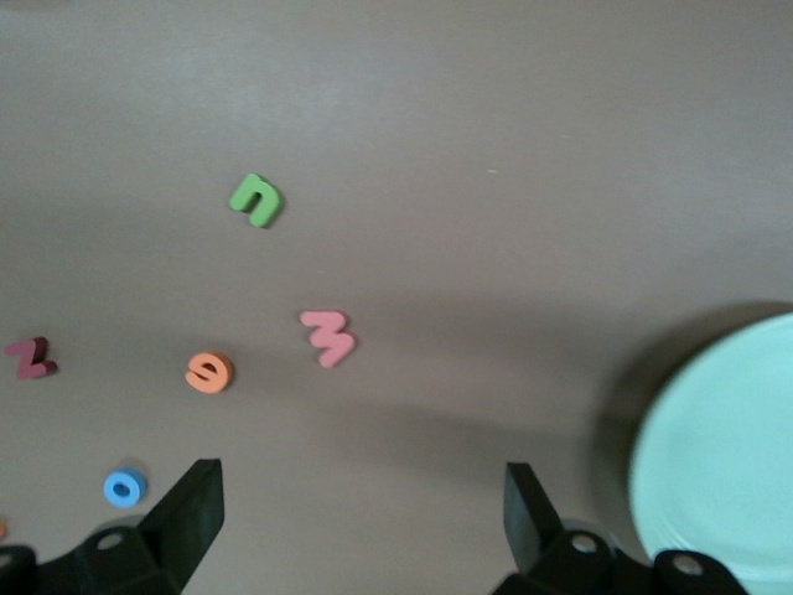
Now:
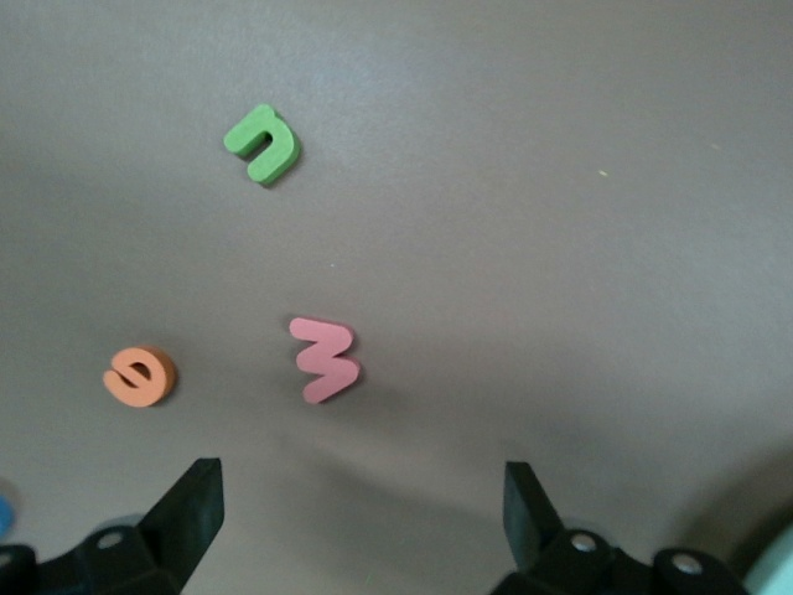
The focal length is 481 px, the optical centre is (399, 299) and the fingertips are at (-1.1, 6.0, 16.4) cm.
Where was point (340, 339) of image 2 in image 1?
[337, 320]
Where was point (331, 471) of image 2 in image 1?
[350, 412]
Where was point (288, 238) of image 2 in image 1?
[287, 260]
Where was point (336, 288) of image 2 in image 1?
[327, 287]
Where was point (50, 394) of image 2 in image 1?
[152, 395]
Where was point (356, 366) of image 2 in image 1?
[351, 337]
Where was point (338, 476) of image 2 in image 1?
[356, 415]
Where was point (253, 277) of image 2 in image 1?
[269, 290]
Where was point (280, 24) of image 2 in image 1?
[250, 117]
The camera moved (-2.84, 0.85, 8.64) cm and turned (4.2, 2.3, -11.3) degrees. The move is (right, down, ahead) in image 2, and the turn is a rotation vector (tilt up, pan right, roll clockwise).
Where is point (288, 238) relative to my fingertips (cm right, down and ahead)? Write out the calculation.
Same point in image 1: (287, 260)
Lens distortion: small
With the camera's turn undone = (287, 260) rotated by (-4.2, -2.3, 11.3) degrees = (274, 272)
Shift in y = 272 - 238 = 34 px
Pixels from centre = 272 - 299 = -27 px
Depth = (focal length * move down - pixels from centre * move ahead) / shift = (481 * 0.85 - (-27) * 8.64) / 34 = (408.85 - (-233.28)) / 34 = 642.13 / 34 = 18.9 cm
Right of the camera = (x - centre x) * depth / focal length = (288 - 399) * 18.9 / 481 = -4.4 cm
Down from the camera = (y - centre y) * depth / focal length = (238 - 299) * 18.9 / 481 = -2.4 cm
Offset = (right, down, depth) - fingertips = (-4.4, -2.4, 18.9) - (-1.1, 6.0, 16.4) = (-3.3, -8.4, 2.5) cm
If I closed now, would that point be between the fingertips? no
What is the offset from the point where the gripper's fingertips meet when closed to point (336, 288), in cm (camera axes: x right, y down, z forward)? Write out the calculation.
Same point in image 1: (327, 287)
Lens distortion: small
With the camera's turn undone = (327, 287) rotated by (-4.2, -2.3, 11.3) degrees = (308, 306)
Shift in x = 308 - 336 = -28 px
Pixels from centre = 308 - 399 = -91 px
Depth = (focal length * move right - pixels from centre * move ahead) / shift = (481 * (-2.84) - (-91) * 8.64) / (-28) = (-1366.04 - (-786.24)) / (-28) = -579.8 / (-28) = 20.7 cm
Right of the camera = (x - centre x) * depth / focal length = (336 - 399) * 20.7 / 481 = -2.7 cm
Down from the camera = (y - centre y) * depth / focal length = (288 - 299) * 20.7 / 481 = -0.5 cm
Offset = (right, down, depth) - fingertips = (-2.7, -0.5, 20.7) - (-1.1, 6.0, 16.4) = (-1.6, -6.5, 4.3) cm
If I closed now, would that point be between the fingertips? no
